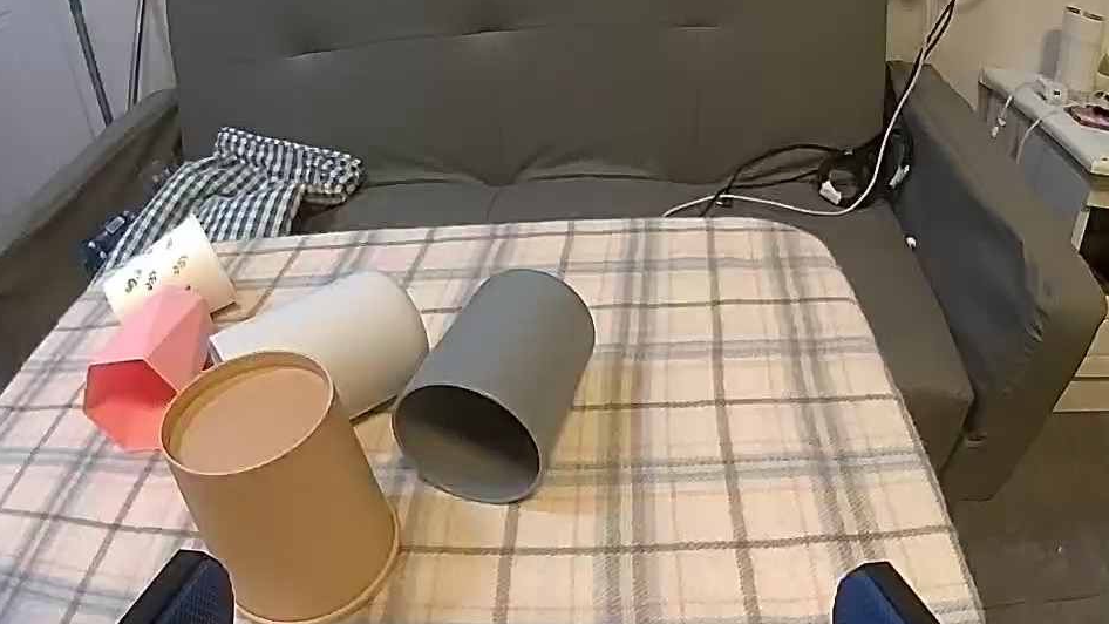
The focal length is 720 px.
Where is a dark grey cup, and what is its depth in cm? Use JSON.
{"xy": [501, 371], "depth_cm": 30.3}
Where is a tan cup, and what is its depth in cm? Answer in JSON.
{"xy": [259, 445], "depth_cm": 25.0}
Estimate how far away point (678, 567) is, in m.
0.293
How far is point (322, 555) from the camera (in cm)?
26.5
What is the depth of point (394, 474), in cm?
35.0
